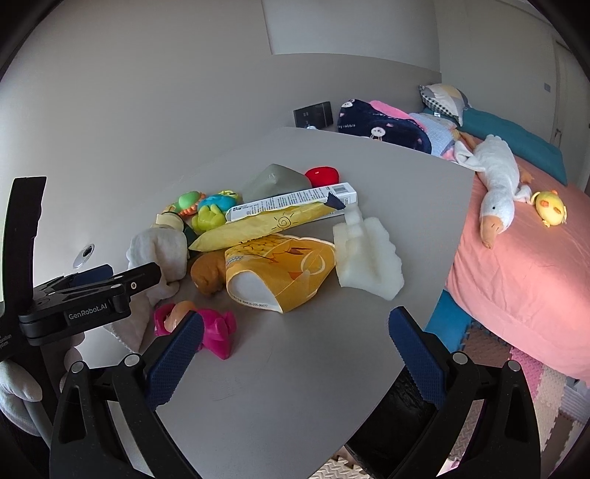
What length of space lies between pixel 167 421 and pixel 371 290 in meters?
0.188

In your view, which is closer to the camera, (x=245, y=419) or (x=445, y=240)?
(x=245, y=419)

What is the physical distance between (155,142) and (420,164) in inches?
19.76

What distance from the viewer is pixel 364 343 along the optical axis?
149 millimetres

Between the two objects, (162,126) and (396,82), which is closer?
(162,126)

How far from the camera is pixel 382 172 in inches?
12.48

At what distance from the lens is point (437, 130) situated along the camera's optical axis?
0.795 meters

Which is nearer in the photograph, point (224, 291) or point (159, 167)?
point (224, 291)

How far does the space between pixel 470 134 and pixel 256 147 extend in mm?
1721

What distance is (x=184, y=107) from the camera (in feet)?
1.198

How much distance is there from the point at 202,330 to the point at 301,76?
691 millimetres

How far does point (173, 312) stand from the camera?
146 millimetres

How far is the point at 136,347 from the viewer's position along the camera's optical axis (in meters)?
0.152

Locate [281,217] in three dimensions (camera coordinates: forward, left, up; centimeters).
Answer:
(17.2, 1.0, 2.3)

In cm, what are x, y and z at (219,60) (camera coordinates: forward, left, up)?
(35.5, 16.7, 41.5)

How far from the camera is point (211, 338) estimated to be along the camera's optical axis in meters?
0.141

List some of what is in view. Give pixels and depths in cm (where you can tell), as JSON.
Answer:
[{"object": "pink bed", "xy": [527, 265]}, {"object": "white carton", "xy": [295, 201]}, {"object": "yellow popcorn bag", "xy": [280, 273], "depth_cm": 15.0}, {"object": "grey cup", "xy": [277, 181], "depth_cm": 23.7}, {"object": "grey table", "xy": [295, 387], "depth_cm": 13.4}, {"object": "black-lined bin", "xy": [391, 416]}]

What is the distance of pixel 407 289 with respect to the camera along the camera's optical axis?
0.573ft
